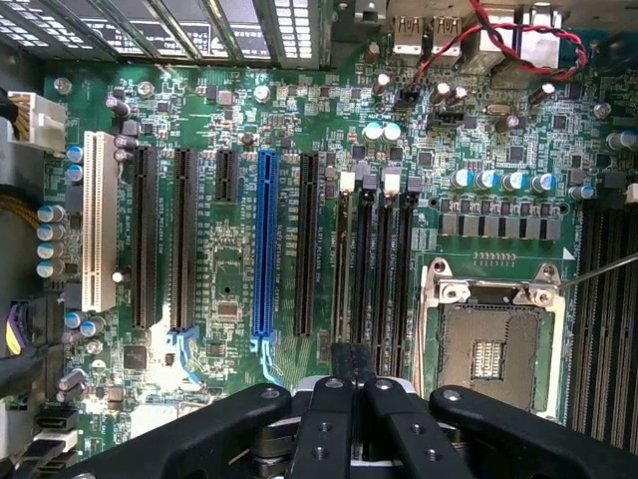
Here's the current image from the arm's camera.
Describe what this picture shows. A black gripper reaches in from the bottom over a green computer motherboard with expansion slots, memory slots and a processor socket.
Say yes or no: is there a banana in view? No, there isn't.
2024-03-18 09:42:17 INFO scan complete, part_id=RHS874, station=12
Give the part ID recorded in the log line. RHS874
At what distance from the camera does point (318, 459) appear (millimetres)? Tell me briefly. Its depth is about 75 mm.
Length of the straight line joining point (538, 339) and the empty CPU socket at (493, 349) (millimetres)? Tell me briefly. It comes to 24 mm.
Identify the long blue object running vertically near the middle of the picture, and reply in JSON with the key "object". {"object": "expansion slot"}
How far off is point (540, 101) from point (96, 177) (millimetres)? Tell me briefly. It's about 215 mm.
